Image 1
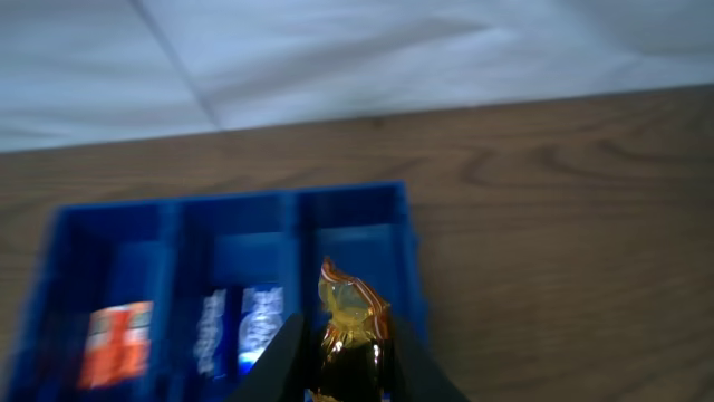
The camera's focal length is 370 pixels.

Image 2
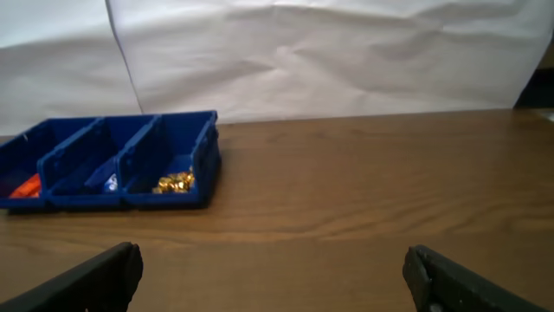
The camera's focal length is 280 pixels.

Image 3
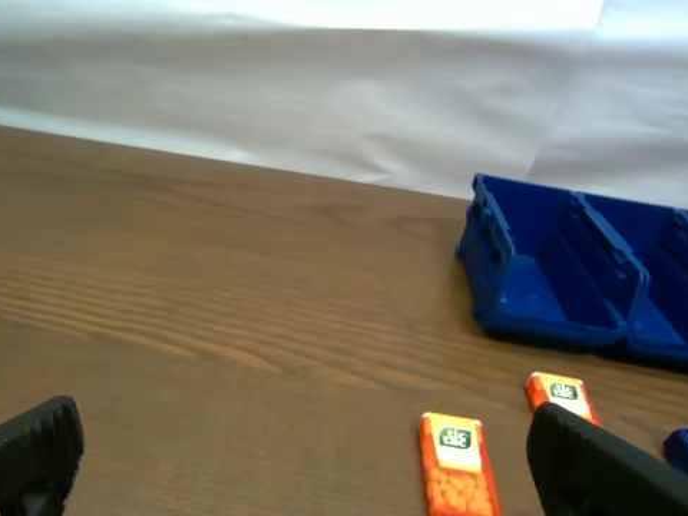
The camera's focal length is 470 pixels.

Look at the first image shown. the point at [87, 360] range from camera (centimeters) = 31
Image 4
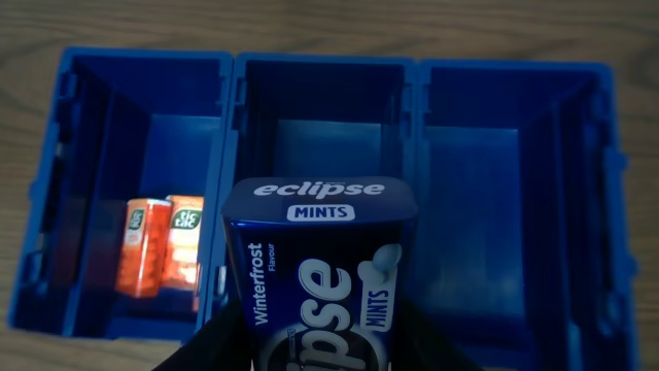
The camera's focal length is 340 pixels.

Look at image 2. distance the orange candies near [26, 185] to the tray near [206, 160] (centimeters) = 27
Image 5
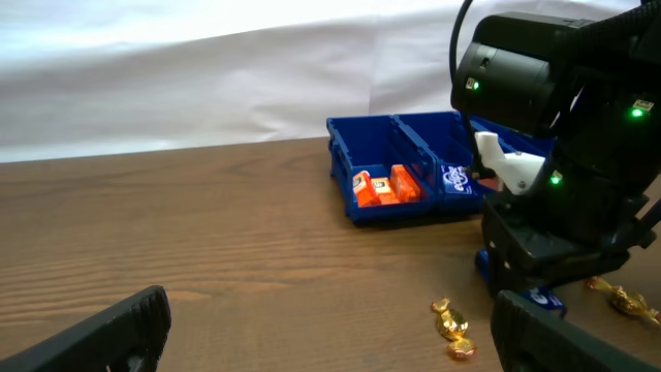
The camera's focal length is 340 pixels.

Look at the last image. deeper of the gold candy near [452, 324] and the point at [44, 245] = point at [44, 245]
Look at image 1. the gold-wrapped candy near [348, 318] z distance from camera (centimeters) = 8
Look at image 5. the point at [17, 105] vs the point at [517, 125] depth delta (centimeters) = 31
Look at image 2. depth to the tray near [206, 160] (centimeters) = 40
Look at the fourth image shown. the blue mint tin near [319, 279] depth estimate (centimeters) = 7
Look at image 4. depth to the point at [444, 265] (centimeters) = 24
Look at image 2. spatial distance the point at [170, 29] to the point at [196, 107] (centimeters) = 15
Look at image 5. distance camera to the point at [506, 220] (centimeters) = 25
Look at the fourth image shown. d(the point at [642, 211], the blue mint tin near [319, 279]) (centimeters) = 29
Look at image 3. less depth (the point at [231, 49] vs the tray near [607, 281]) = tray near [607, 281]
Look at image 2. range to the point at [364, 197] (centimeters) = 38
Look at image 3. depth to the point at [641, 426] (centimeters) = 34
